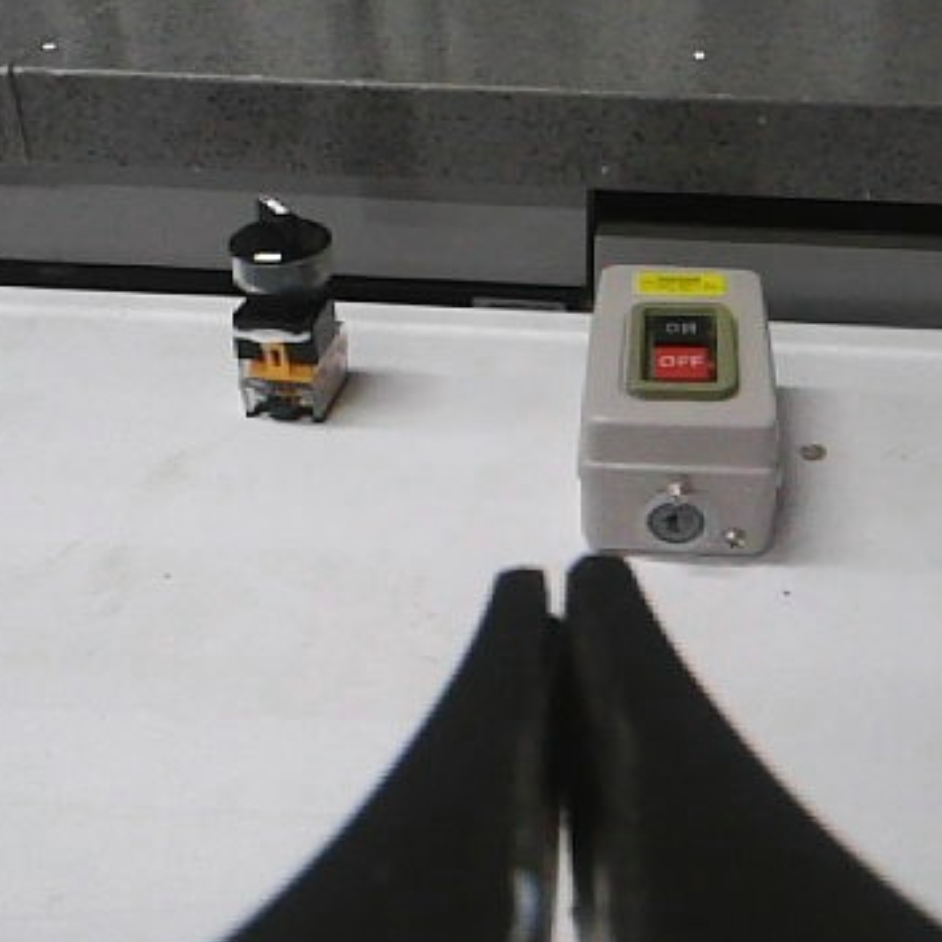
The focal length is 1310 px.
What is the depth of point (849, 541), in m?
0.408
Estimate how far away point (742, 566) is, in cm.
39.7
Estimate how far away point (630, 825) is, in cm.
7.4
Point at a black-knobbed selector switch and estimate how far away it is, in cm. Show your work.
Position in the image: (285, 351)
Edges: (278, 200), (296, 419)
Size in pixels = sqrt((296 - 278)**2 + (419 - 200)**2) = 220 px
Actual size ~ 7.8 cm
Depth = focal length * actual size / size in pixels = 1310 * 7.8 / 220 = 46.4 cm
